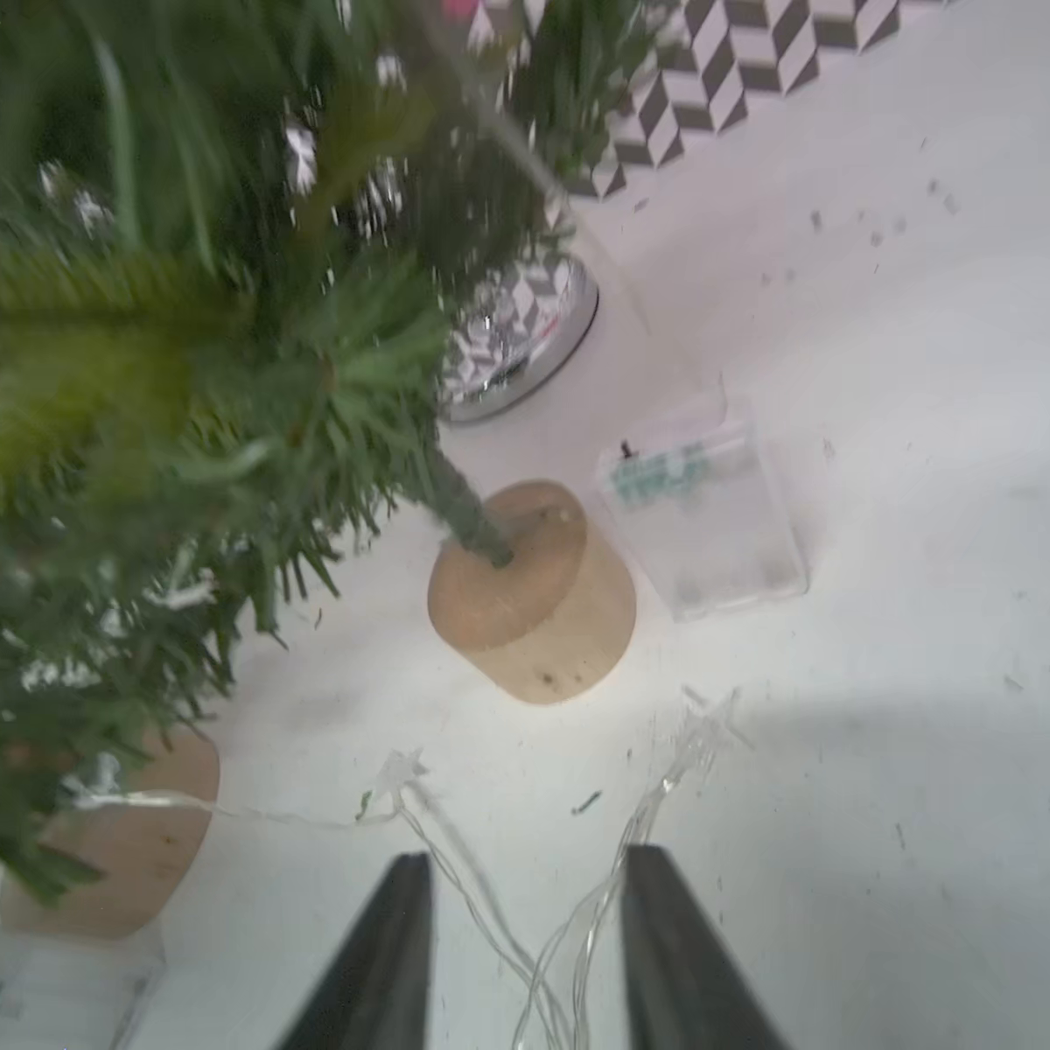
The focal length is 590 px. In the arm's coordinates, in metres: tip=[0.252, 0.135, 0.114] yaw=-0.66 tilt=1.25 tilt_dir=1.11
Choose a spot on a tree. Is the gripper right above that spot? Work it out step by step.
Tree: at (50, 278)
Going straight down, the gripper lands at: (694, 975)
Gap right in the image ≈ -0.023 m
Gap up in the image ≈ 0.057 m
Image right, in the arm's axes = (cos(yaw), sin(yaw)) = (cos(-0.66), sin(-0.66)) = (0.790, -0.613)
Image up, in the arm's axes = (-sin(yaw), cos(yaw)) = (0.613, 0.790)
Move = gap right × image right + gap up × image up = -0.023 × (0.790, -0.613) + 0.057 × (0.613, 0.790) = (0.017, 0.059) m
New position = tip + move = (0.252, 0.135) + (0.017, 0.059) = (0.269, 0.194) m
Length of the move = √(0.017² + 0.059²) = 0.061 m
Lined up (within 0.02 m)? 0.061 ≥ 0.02, so no
